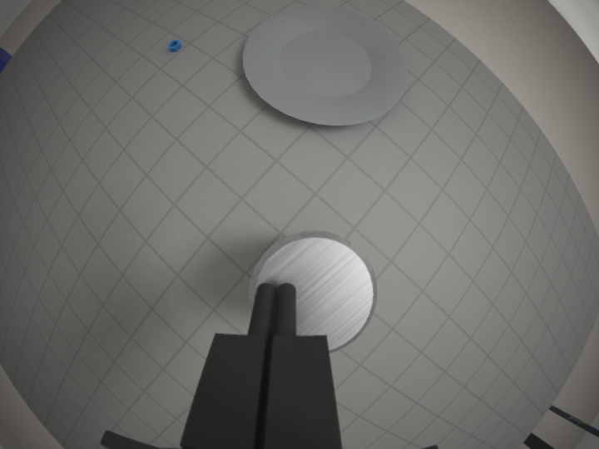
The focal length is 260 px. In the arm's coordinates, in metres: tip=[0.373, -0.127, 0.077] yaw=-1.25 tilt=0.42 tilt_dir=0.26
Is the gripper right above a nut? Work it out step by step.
Nut: pixel (174, 46)
Where the gripper would land: (277, 290)
Error right in the picture ≈ -0.147 m
Error up in the picture ≈ 0.283 m
Picture right, in the arm's axes = (cos(yaw), sin(yaw)) = (cos(-1.25), sin(-1.25)) = (0.315, -0.949)
Picture up, in the arm's axes = (-sin(yaw), cos(yaw)) = (0.949, 0.315)
Move = error right * picture right + error up * picture up = -0.147 * (0.315, -0.949) + 0.283 * (0.949, 0.315) = (0.222, 0.229) m
Target = tip + move = (0.373, -0.127) + (0.222, 0.229) = (0.595, 0.102) m
Length of the move = sqrt(0.222^2 + 0.229^2) = 0.319 m
Lined up (within 0.02 m)? 0.319 >= 0.02, so no
